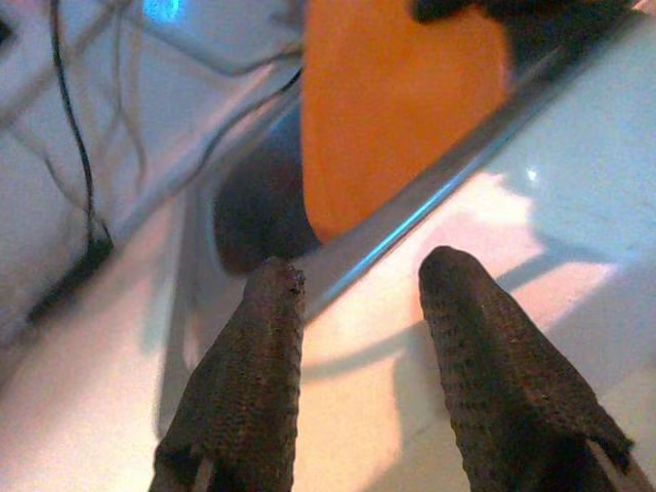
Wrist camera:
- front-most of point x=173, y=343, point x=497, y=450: point x=497, y=450
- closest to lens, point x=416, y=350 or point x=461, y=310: point x=461, y=310
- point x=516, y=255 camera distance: 12cm
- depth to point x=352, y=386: 13cm
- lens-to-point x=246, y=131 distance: 54cm
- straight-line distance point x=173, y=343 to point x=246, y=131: 37cm
